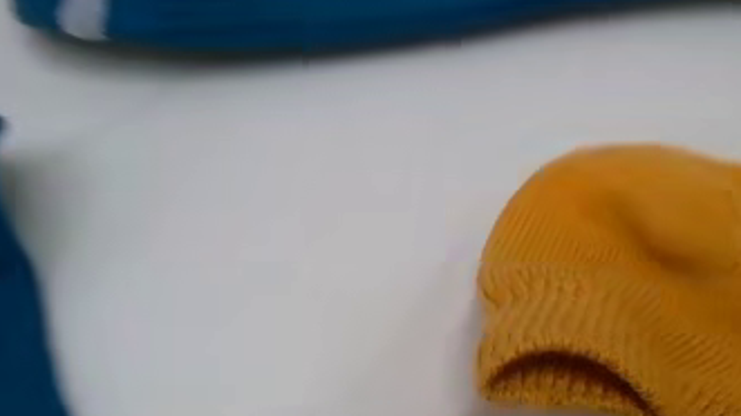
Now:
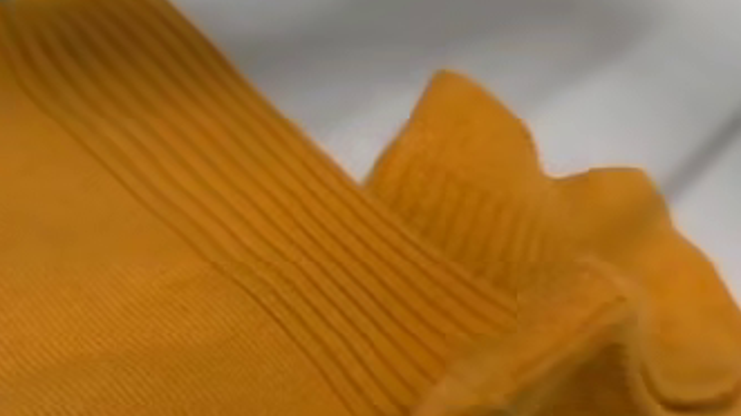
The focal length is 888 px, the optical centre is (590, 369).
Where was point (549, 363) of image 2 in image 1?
moved
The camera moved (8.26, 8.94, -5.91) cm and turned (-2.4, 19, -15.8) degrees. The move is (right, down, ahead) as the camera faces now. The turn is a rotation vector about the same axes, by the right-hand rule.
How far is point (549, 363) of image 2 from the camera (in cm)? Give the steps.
Same point in image 1: it moved, so can't triangulate
Estimated depth: about 10.2 cm
